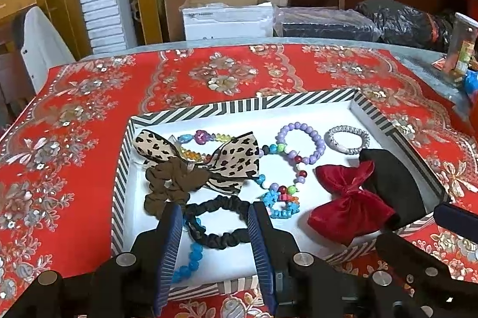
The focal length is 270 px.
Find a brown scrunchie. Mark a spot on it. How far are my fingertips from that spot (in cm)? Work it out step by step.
Where the fingertips would meet: pixel (216, 210), depth ≈ 13.1 cm
Brown scrunchie: pixel (185, 181), depth ≈ 25.2 cm
Forward = object depth − fingertip depth = 25.2 − 13.1 = 12.1 cm
Right of the fingertips ≈ -2.9 cm
Down from the fingertips ≈ 0.4 cm
Distance = √(forward² + right² + down²) = √(12.1² + (-2.9)² + 0.4²) = 12.4 cm
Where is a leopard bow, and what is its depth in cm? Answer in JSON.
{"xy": [233, 164], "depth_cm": 27.6}
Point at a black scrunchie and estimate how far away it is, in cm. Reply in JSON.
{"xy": [221, 202], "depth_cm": 25.5}
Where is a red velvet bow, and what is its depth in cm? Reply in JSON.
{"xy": [358, 212], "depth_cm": 21.6}
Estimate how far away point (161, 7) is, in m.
1.040
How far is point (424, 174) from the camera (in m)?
0.231
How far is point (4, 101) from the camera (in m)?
1.035
